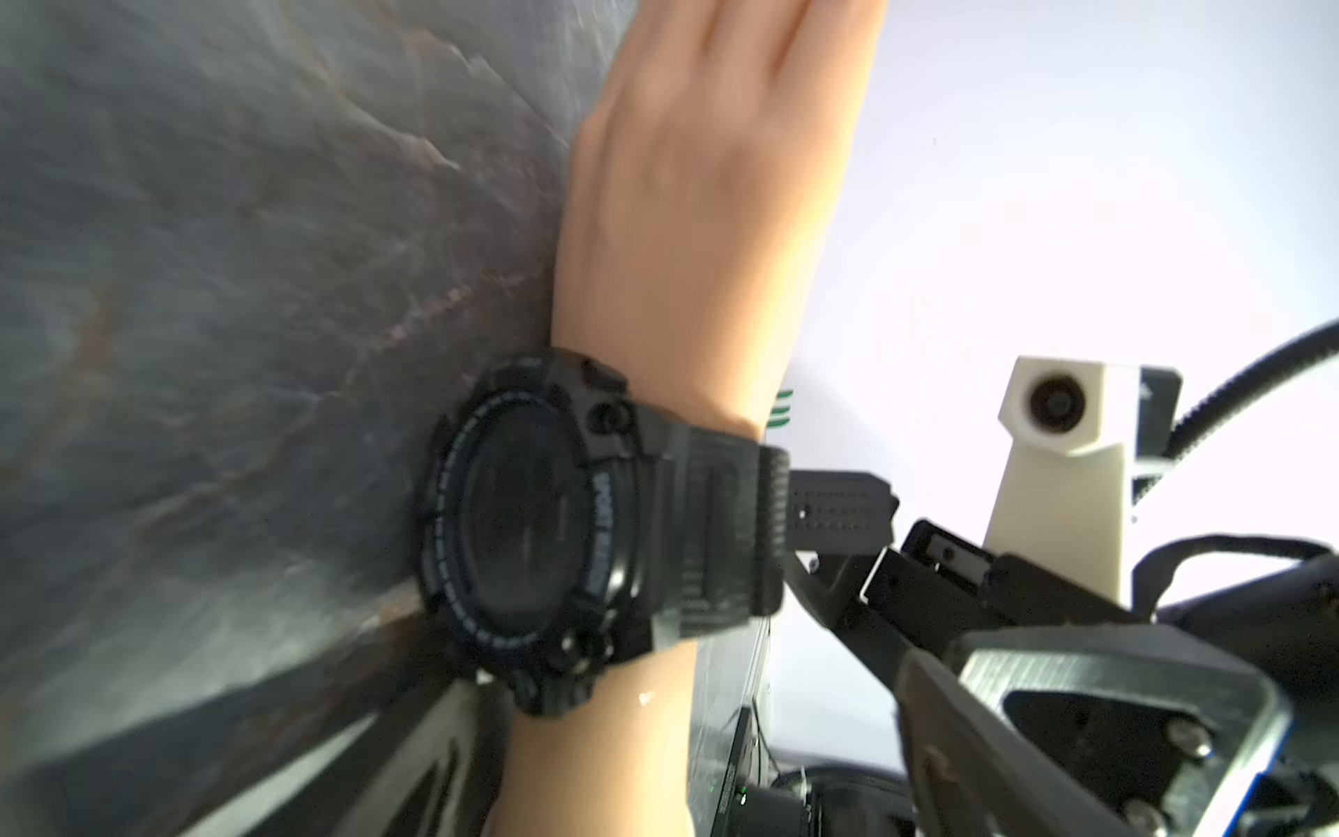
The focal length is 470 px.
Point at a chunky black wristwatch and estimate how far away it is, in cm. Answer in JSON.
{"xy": [607, 521], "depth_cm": 6.8}
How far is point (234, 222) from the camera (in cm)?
6.2
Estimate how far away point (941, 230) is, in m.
0.54
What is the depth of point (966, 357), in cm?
55.5
